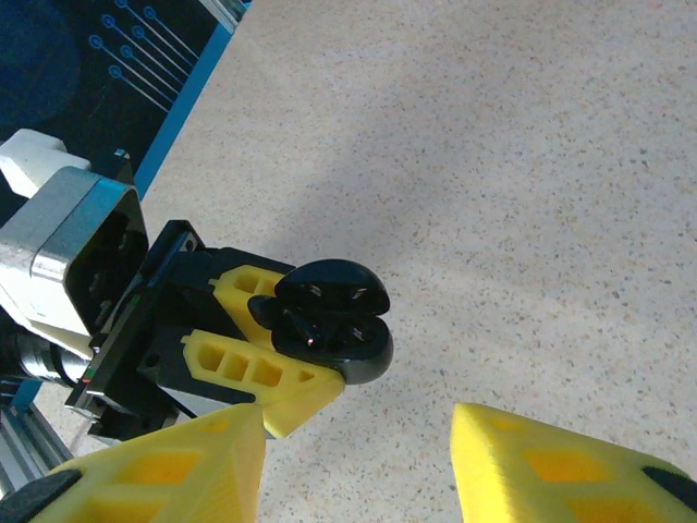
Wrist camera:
Of point (635, 86) and the open black case located at (332, 301), is the latter farther from the camera?
No
Of point (121, 199) and point (499, 274), is the latter farther from the camera?
Yes
Of point (624, 60) and point (338, 29), is the latter farther from the camera?
Yes
Of point (86, 387) and point (174, 283), is the latter farther from the camera?
Yes
